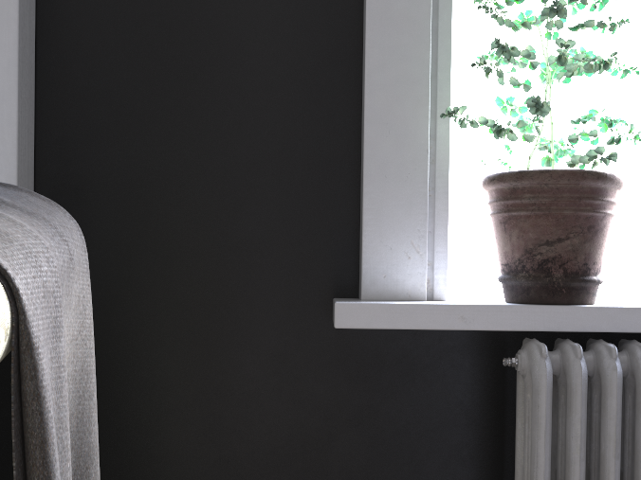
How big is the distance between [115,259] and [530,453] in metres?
1.27

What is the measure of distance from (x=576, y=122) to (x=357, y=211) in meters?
0.65

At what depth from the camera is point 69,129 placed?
244cm

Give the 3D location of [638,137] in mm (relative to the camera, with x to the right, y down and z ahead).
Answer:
(812, -261, 2141)

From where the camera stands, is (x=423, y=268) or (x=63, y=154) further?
(x=63, y=154)

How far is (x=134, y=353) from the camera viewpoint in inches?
95.3

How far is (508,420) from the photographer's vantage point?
2.41 meters

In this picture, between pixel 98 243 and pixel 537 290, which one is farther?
pixel 98 243

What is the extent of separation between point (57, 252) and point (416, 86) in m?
1.29

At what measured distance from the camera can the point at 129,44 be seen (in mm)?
2450

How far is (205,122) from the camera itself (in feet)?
8.02

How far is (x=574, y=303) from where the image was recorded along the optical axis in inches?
84.5

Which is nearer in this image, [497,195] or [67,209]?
[497,195]

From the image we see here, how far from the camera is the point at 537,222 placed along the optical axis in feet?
6.99

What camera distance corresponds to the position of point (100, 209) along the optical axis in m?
2.43

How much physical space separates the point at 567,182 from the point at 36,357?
1.43 m

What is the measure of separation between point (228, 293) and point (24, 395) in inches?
52.5

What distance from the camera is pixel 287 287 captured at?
2426mm

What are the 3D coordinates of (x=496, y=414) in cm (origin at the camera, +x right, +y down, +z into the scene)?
(51, 51, 241)

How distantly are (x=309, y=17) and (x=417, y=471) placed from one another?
1.35 meters

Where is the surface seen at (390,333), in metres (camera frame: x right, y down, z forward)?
(0.20, 0.27, 2.42)
